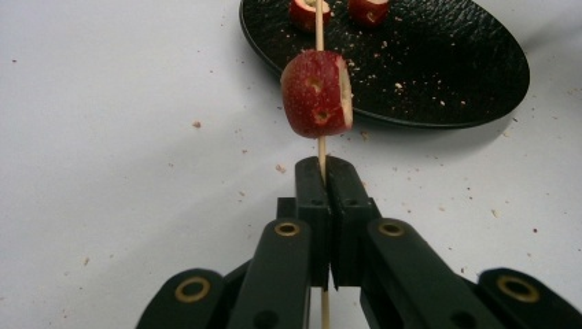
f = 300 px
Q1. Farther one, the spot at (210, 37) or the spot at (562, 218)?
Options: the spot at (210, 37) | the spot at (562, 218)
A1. the spot at (210, 37)

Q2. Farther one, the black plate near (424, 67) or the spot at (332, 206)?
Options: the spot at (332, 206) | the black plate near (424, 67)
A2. the black plate near (424, 67)

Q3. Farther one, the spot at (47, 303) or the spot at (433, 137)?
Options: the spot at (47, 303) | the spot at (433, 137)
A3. the spot at (433, 137)

